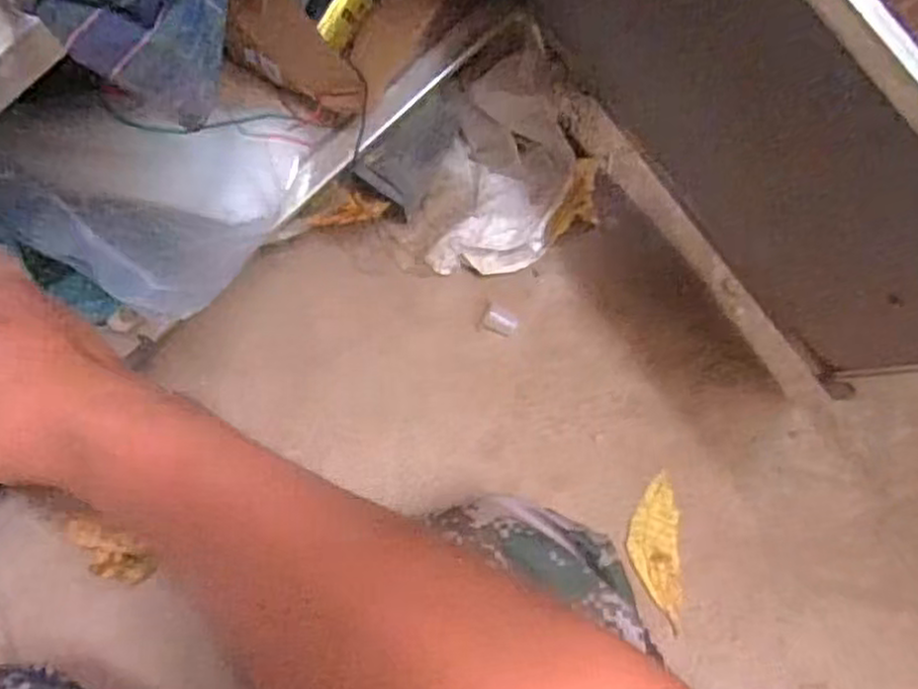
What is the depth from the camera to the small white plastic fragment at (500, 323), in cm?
62.4
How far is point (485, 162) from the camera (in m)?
0.592
